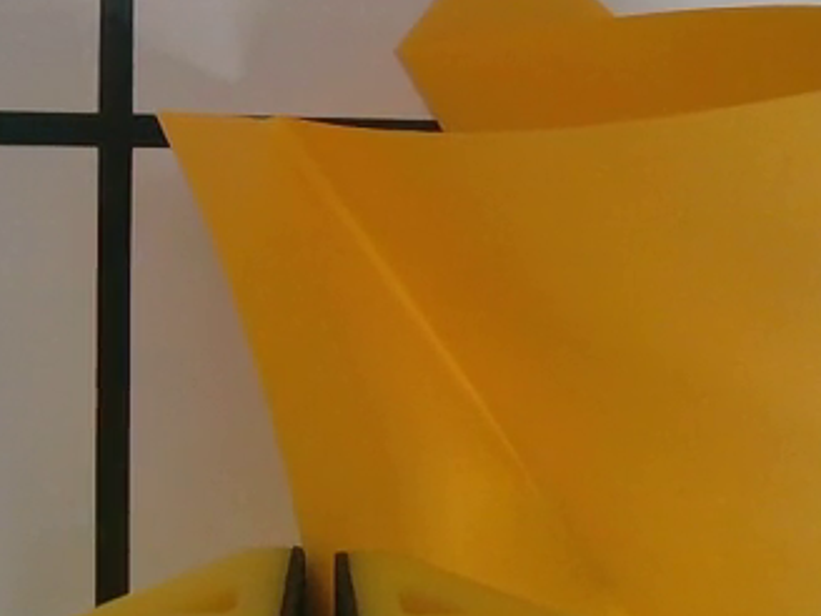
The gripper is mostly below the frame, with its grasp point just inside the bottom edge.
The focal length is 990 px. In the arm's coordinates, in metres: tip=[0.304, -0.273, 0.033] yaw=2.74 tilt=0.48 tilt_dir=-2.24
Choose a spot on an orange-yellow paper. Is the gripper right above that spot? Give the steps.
Orange-yellow paper: at (704, 351)
Spot straight below the gripper: (294, 524)
Offset right in the image ≈ 0.048 m
Offset up in the image ≈ 0.020 m
Image right, in the arm's axes = (cos(yaw), sin(yaw)) = (cos(2.74), sin(2.74)) = (-0.920, 0.391)
Image up, in the arm's axes = (-sin(yaw), cos(yaw)) = (-0.391, -0.920)
Move = offset right × image right + offset up × image up = 0.048 × (-0.920, 0.391) + 0.020 × (-0.391, -0.920) = (-0.052, 0.000) m
Target = tip + move = (0.304, -0.273) + (-0.052, 0.000) = (0.252, -0.273) m
Distance to move = √((-0.052)² + 0.000²) = 0.052 m
Lined up (within 0.02 m)? 0.052 ≥ 0.02, so no
